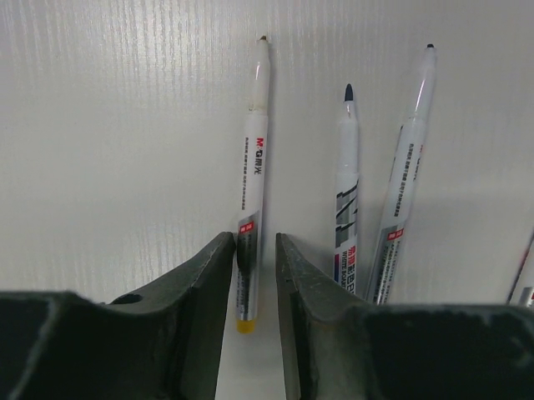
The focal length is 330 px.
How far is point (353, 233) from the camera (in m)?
0.143
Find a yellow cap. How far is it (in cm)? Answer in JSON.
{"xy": [245, 327], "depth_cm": 15.4}
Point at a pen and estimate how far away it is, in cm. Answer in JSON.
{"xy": [399, 197], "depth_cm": 14.0}
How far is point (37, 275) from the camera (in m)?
0.161
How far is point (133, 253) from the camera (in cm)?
15.5
